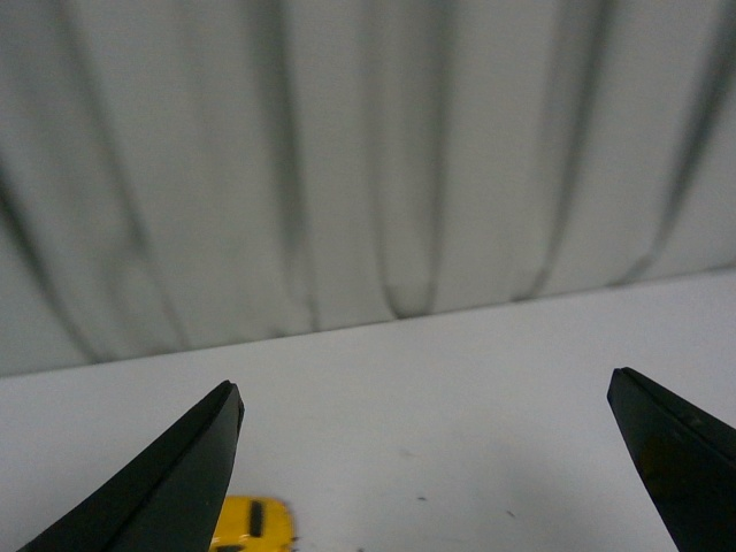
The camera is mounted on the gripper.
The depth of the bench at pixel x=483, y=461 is 369 mm.
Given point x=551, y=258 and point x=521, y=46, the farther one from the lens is point x=551, y=258.
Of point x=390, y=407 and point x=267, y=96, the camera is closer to point x=267, y=96.
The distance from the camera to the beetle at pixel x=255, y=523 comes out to 328 mm.
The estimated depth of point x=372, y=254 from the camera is 430 mm.
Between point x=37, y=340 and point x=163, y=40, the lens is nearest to point x=163, y=40.
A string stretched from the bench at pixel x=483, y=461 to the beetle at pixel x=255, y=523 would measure 181 mm.
